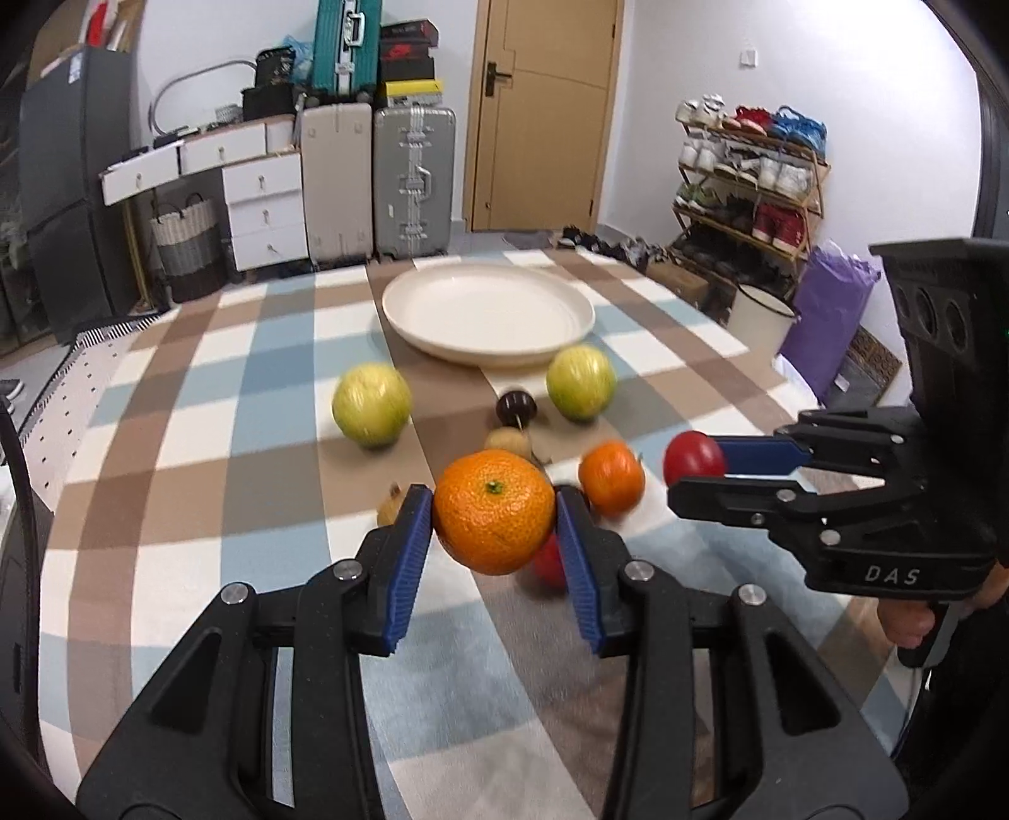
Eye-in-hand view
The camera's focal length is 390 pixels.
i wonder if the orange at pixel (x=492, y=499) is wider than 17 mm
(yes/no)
Yes
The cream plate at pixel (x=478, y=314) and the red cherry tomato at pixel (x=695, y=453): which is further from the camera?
cream plate
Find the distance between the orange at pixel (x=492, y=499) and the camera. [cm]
11.0
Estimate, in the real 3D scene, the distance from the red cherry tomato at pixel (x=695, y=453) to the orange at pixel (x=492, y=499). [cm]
9.1
